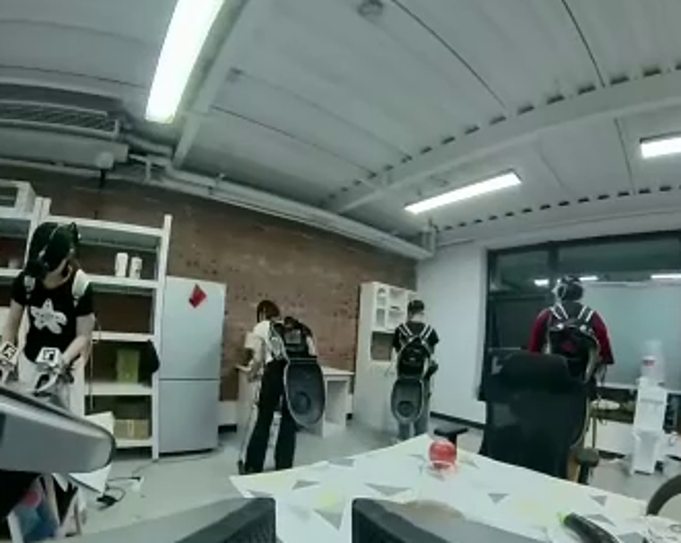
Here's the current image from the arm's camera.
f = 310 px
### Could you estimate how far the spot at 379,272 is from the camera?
around 481.0 cm

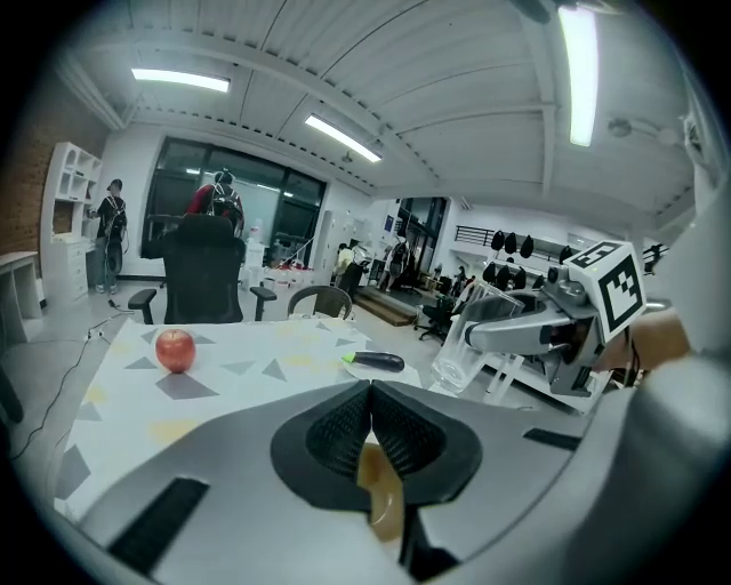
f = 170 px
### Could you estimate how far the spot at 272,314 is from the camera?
around 213.8 cm

